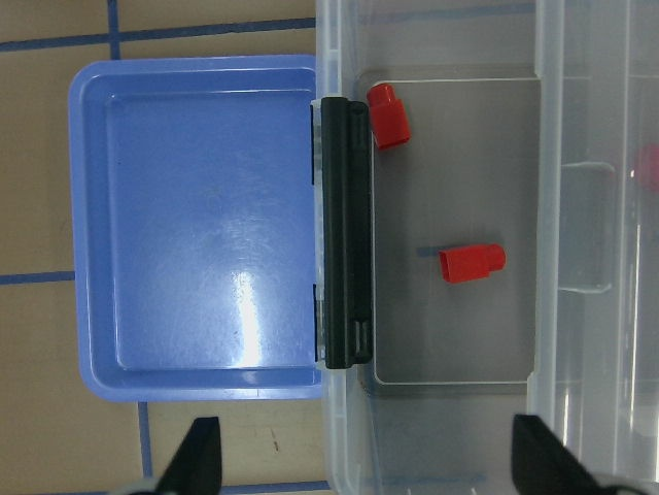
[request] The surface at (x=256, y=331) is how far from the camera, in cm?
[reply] about 49.6 cm
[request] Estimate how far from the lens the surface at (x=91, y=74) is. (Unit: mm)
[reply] about 465 mm
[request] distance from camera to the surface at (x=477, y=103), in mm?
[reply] about 482 mm
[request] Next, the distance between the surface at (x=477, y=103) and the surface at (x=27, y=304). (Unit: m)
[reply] about 0.512 m
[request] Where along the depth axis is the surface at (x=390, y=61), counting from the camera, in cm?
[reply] about 48.2 cm
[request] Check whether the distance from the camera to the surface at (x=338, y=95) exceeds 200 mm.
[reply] yes
